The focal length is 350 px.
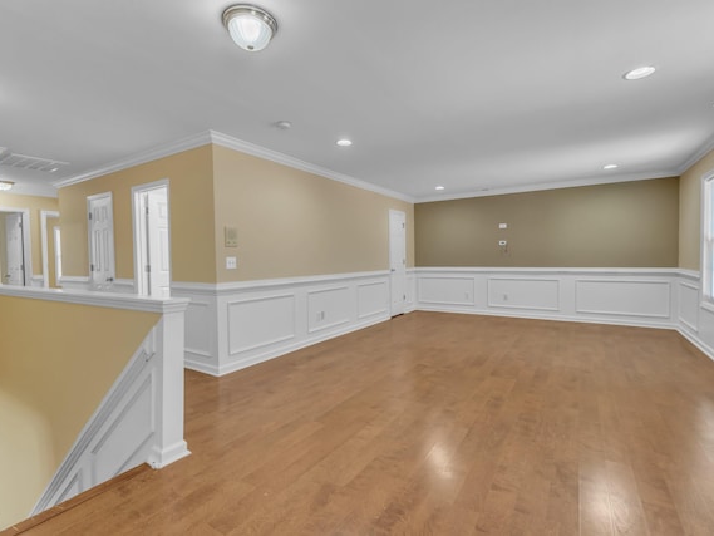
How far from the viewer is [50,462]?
330 centimetres

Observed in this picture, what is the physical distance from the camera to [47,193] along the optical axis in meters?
6.57

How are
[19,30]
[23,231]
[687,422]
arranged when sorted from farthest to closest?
[23,231], [687,422], [19,30]

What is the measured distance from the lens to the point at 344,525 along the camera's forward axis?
1638 millimetres

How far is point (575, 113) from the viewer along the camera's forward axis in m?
3.34

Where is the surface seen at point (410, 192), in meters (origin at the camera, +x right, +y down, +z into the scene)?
(1.12, -1.57, 7.39)

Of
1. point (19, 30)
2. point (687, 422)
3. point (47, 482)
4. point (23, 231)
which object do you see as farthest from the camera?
point (23, 231)

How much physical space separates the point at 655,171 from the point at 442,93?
16.4 ft

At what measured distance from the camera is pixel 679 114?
11.2 ft

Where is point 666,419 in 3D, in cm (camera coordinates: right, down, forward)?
(229, 112, 265)

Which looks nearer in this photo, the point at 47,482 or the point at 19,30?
the point at 19,30

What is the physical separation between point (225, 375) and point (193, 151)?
97.2 inches

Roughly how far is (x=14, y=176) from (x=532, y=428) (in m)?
7.55

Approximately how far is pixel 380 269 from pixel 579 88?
14.4 ft

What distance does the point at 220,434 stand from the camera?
250cm

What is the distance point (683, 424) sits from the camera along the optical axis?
257cm

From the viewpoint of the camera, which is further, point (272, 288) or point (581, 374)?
point (272, 288)

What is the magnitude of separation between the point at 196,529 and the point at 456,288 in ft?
22.0

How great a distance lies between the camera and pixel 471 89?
283 centimetres

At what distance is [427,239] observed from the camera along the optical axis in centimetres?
797

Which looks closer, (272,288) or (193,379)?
(193,379)

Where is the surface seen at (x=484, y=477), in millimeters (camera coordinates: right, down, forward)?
(711, 1166, 1980)

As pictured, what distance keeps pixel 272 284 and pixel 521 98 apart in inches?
128
